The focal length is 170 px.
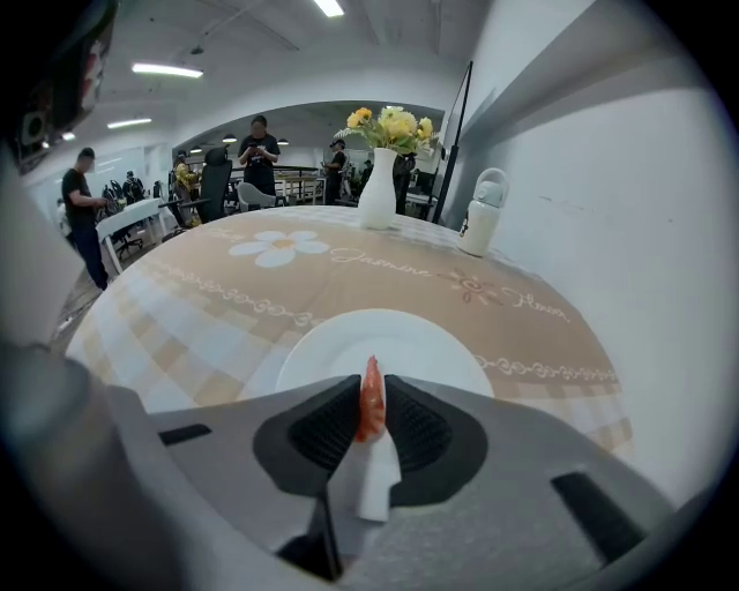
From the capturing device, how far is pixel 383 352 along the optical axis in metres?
0.139

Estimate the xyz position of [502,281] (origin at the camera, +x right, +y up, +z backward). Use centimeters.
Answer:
(27.1, 2.6, -31.1)

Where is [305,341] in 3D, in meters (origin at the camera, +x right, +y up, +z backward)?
(-0.052, -0.038, -0.130)

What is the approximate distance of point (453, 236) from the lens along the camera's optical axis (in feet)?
1.834

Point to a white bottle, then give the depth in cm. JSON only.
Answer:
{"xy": [478, 219], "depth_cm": 36.4}

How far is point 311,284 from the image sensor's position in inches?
8.26

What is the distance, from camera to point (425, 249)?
38.0 cm

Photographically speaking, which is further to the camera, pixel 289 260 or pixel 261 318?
pixel 289 260

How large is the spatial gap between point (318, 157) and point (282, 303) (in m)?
5.959

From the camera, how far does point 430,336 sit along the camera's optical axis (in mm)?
151

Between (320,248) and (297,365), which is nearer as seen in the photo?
(297,365)

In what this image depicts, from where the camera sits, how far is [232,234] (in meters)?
0.320

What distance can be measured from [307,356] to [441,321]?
5.59 inches

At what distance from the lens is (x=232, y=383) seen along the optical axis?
97 millimetres

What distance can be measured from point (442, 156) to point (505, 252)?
81.6cm

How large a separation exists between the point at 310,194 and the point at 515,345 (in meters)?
5.634

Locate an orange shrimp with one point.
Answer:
[371, 399]

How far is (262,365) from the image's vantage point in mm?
115

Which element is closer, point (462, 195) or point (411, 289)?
point (411, 289)

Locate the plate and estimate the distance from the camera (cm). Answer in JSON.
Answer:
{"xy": [404, 343], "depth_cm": 14.7}
